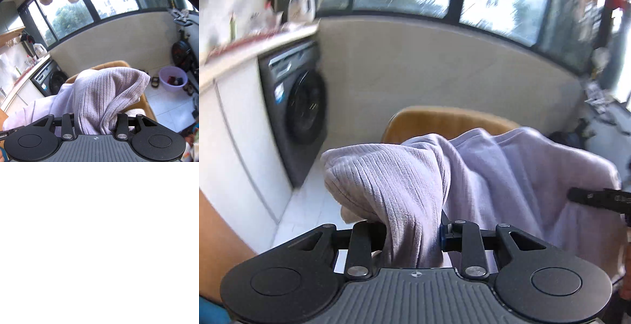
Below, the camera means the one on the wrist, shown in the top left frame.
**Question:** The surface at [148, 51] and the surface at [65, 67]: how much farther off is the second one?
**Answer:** 30.4 cm.

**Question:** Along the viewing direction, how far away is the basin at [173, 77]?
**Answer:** 101.5 cm.

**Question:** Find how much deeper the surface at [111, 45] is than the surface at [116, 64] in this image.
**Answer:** 78.5 cm.

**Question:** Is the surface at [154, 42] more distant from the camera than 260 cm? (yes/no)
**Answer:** No.

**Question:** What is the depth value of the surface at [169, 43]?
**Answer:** 103.3 cm.

